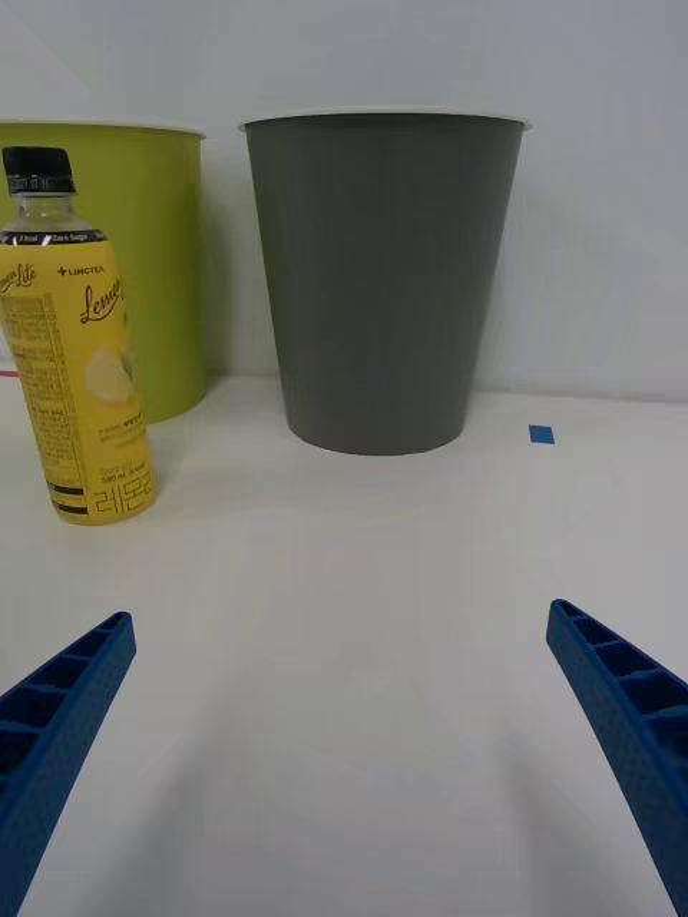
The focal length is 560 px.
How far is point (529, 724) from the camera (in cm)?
22.1
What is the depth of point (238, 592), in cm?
29.1
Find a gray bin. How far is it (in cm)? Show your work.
Location: (381, 287)
Edges: (384, 112), (384, 456)
Span in pixels = 456 − 112 = 344 px
Real span ≈ 23.0 cm
Depth = focal length × real span ÷ span in pixels = 560 × 23.0 ÷ 344 = 37.4 cm
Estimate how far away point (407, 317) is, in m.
0.390
